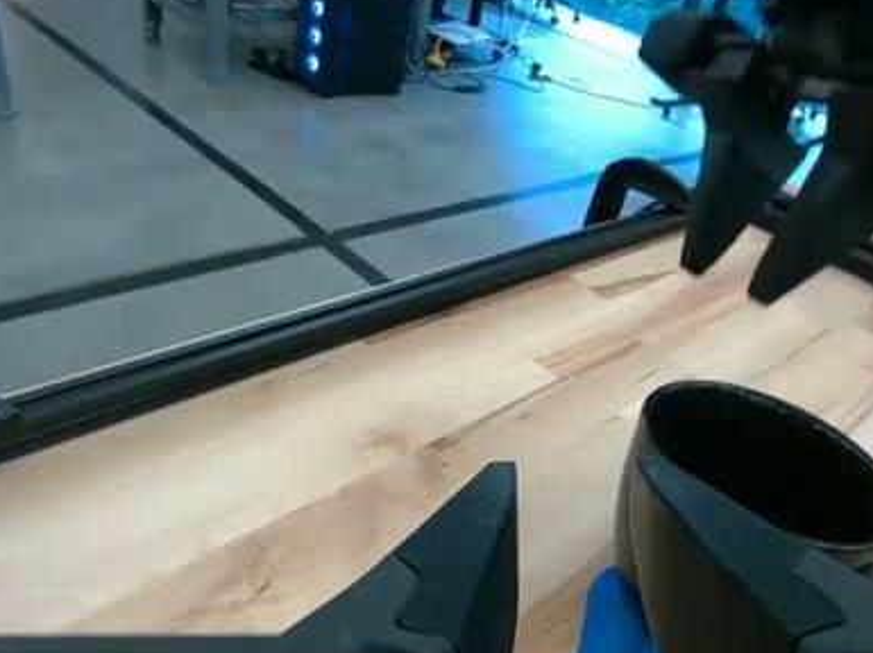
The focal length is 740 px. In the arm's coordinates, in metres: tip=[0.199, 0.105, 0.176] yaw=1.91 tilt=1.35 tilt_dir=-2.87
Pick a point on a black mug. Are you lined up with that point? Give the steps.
Black mug: pixel (735, 436)
Where the gripper would land, going straight down: below the image
Error right in the image ≈ 0.134 m
Error up in the image ≈ 0.193 m
Image right, in the arm's axes = (cos(yaw), sin(yaw)) = (cos(1.91), sin(1.91)) = (-0.333, 0.943)
Image up, in the arm's axes = (-sin(yaw), cos(yaw)) = (-0.943, -0.333)
Move = error right × image right + error up × image up = 0.134 × (-0.333, 0.943) + 0.193 × (-0.943, -0.333) = (-0.227, 0.062) m
New position = tip + move = (0.199, 0.105) + (-0.227, 0.062) = (-0.028, 0.167) m
Length of the move = √((-0.227)² + 0.062²) = 0.235 m
Lined up (within 0.02 m)? 0.235 ≥ 0.02, so no
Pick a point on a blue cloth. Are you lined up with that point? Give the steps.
Blue cloth: pixel (624, 640)
Where the gripper would land, going straight down: below the image
Error right in the image ≈ 0.089 m
Error up in the image ≈ 0.117 m
Image right, in the arm's axes = (cos(yaw), sin(yaw)) = (cos(1.91), sin(1.91)) = (-0.333, 0.943)
Image up, in the arm's axes = (-sin(yaw), cos(yaw)) = (-0.943, -0.333)
Move = error right × image right + error up × image up = 0.089 × (-0.333, 0.943) + 0.117 × (-0.943, -0.333) = (-0.140, 0.045) m
New position = tip + move = (0.199, 0.105) + (-0.140, 0.045) = (0.059, 0.150) m
Length of the move = √((-0.140)² + 0.045²) = 0.147 m
Lined up (within 0.02 m)? 0.147 ≥ 0.02, so no
